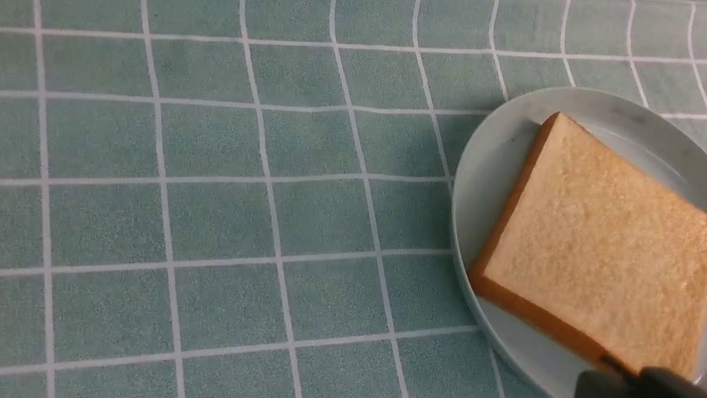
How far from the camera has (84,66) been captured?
1.119 feet

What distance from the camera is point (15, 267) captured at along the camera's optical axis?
0.295 meters

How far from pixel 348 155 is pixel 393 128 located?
0.106 ft

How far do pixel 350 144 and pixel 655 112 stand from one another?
0.658 ft

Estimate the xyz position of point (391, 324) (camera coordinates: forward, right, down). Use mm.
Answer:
(349, 18, 58)

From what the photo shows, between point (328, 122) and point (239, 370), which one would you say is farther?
point (328, 122)

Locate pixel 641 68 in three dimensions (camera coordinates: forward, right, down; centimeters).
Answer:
(47.4, 17.4, -7.9)

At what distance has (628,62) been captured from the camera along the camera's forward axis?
47.1 centimetres

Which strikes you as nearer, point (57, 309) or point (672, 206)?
point (57, 309)

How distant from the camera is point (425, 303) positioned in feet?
1.178

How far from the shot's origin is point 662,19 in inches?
19.24

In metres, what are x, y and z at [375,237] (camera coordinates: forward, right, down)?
(0.362, 0.010, 0.019)

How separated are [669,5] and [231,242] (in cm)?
32.7

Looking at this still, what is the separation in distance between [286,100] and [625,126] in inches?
7.47

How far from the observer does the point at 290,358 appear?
32.7cm

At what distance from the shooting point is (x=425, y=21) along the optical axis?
1.392 ft

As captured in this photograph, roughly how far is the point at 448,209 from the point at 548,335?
7.9 cm

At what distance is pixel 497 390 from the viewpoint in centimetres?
35.3

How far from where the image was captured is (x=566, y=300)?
13.71 inches

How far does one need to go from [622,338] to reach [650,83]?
0.189 meters
